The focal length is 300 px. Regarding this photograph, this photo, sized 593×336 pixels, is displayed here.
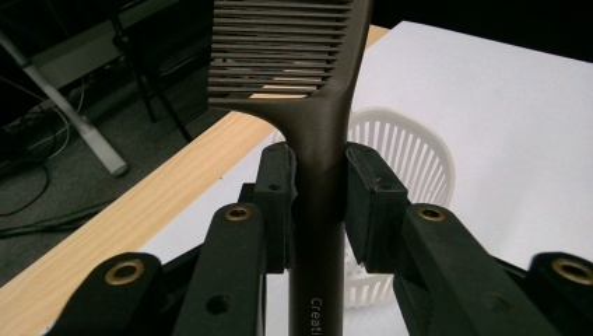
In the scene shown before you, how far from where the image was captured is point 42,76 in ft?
3.845

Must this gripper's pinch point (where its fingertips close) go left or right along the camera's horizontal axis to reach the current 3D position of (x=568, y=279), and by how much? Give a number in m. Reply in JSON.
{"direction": "right", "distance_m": 0.043}

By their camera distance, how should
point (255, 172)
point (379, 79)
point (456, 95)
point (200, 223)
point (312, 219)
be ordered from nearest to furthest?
point (312, 219) < point (200, 223) < point (255, 172) < point (456, 95) < point (379, 79)

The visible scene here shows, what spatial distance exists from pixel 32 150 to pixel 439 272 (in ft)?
6.134

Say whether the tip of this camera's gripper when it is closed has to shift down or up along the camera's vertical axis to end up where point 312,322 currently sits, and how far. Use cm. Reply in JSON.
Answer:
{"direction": "down", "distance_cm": 5.0}

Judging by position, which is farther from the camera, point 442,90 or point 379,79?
point 379,79

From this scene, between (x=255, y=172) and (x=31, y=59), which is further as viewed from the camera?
(x=31, y=59)

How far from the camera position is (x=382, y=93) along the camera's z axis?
0.390 m

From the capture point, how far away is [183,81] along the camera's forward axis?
5.309 feet

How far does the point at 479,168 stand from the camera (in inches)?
11.91

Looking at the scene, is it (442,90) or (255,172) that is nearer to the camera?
(255,172)

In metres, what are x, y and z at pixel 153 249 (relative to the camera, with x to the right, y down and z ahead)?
(-0.140, 0.079, 0.294)

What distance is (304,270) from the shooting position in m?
0.100

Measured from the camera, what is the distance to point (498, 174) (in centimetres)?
29.6

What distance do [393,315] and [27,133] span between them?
193.0cm

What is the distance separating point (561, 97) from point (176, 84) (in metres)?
1.616

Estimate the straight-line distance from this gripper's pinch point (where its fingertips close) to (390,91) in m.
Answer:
0.317

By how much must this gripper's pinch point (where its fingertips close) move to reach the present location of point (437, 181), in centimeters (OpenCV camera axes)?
(9.1, 0.7, 10.6)

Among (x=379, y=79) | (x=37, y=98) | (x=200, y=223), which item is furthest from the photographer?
(x=37, y=98)

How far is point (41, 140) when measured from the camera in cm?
146.2

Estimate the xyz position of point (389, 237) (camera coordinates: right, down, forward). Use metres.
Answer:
(0.025, 0.018, 0.081)

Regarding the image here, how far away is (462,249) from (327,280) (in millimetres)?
51

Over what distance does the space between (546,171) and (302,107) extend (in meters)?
0.309

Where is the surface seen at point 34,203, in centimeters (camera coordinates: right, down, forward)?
(-107.5, 14.5, 123.3)

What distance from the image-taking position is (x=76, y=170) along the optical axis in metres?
1.324

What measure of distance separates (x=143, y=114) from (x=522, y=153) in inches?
62.34

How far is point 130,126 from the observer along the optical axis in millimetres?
1462
